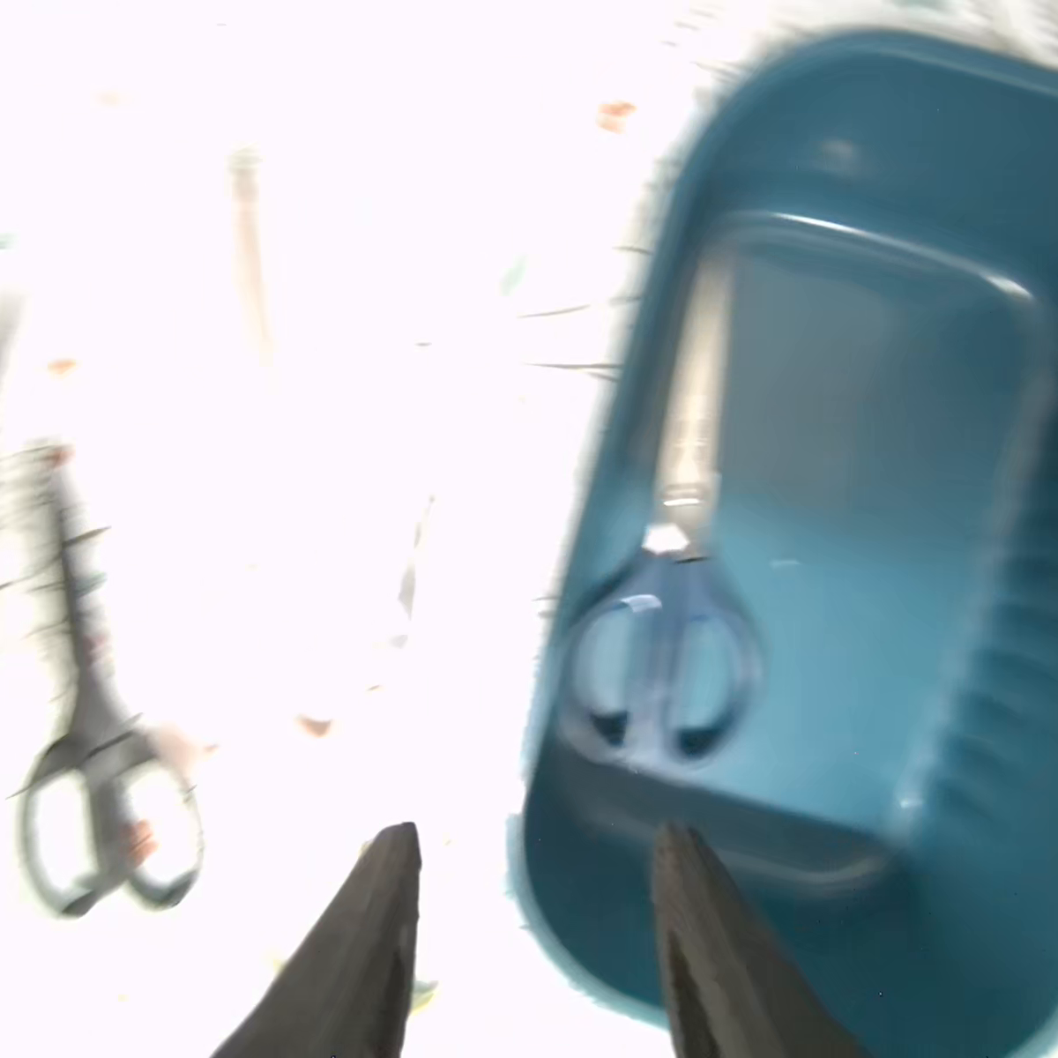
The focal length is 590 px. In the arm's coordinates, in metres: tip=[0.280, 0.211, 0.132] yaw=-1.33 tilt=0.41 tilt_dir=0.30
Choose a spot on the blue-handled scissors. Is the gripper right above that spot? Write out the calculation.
Blue-handled scissors: pixel (666, 611)
Spot straight below the gripper: (554, 708)
Offset right in the picture ≈ 0.039 m
Offset up in the picture ≈ 0.014 m
Picture right, in the arm's axes = (cos(yaw), sin(yaw)) = (cos(-1.33), sin(-1.33)) = (0.238, -0.971)
Picture up, in the arm's axes = (-sin(yaw), cos(yaw)) = (0.971, 0.238)
Move = offset right × picture right + offset up × picture up = 0.039 × (0.238, -0.971) + 0.014 × (0.971, 0.238) = (0.023, -0.035) m
New position = tip + move = (0.280, 0.211) + (0.023, -0.035) = (0.303, 0.176) m
Length of the move = √(0.023² + (-0.035)²) = 0.042 m
Lined up (within 0.02 m)? 0.042 ≥ 0.02, so no
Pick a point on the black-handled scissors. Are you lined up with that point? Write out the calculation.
Black-handled scissors: pixel (102, 747)
Spot straight below the gripper: (554, 708)
Offset right in the picture ≈ -0.180 m
Offset up in the picture ≈ -0.041 m
Picture right, in the arm's axes = (cos(yaw), sin(yaw)) = (cos(-1.33), sin(-1.33)) = (0.238, -0.971)
Picture up, in the arm's axes = (-sin(yaw), cos(yaw)) = (0.971, 0.238)
Move = offset right × picture right + offset up × picture up = -0.180 × (0.238, -0.971) + (-0.041) × (0.971, 0.238) = (-0.083, 0.165) m
New position = tip + move = (0.280, 0.211) + (-0.083, 0.165) = (0.197, 0.376) m
Length of the move = √((-0.083)² + 0.165²) = 0.185 m
Lined up (within 0.02 m)? 0.185 ≥ 0.02, so no
